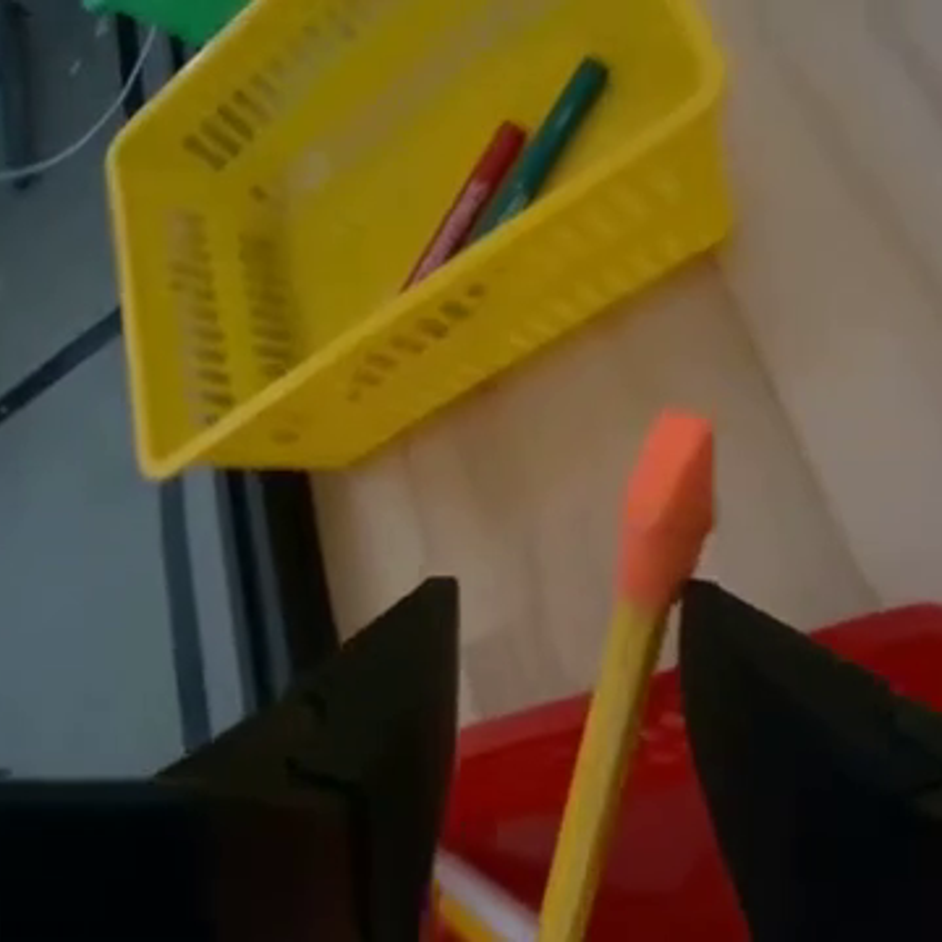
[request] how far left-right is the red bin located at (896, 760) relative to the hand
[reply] To be in line with the red bin located at (896, 760), the fingertips should slide 19 millimeters right.
